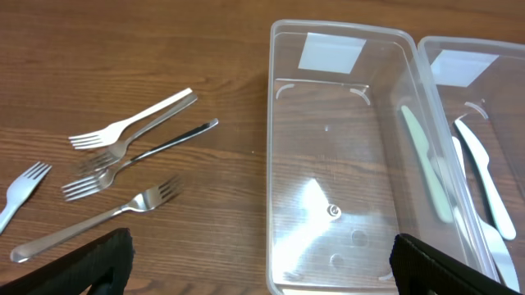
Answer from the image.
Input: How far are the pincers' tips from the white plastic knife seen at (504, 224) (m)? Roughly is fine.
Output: Distance is 0.39m.
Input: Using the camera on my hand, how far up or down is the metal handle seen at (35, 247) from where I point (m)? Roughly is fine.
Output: About 0.15m down.
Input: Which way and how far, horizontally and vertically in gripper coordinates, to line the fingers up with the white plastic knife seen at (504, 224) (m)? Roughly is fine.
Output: Shift 0.30m right and 0.16m down.
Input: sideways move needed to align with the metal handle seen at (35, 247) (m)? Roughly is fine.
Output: Something like 0.24m left.
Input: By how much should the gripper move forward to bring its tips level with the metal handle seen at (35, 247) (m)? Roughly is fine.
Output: Around 0.14m forward.
